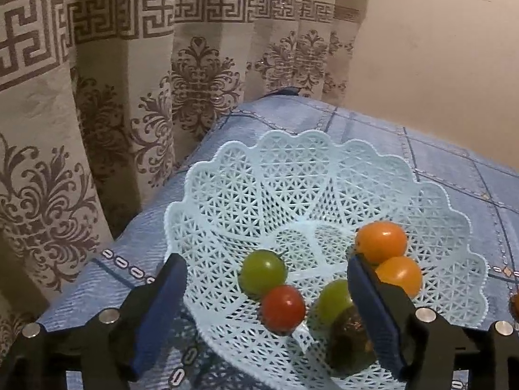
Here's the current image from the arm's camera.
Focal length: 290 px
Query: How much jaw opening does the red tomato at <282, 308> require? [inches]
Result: 1.0
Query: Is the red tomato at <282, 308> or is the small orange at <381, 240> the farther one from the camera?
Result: small orange
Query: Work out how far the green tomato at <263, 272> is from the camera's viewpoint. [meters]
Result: 0.173
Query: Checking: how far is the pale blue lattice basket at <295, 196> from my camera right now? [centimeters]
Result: 25.1
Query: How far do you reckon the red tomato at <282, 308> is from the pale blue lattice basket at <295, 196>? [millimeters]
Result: 116
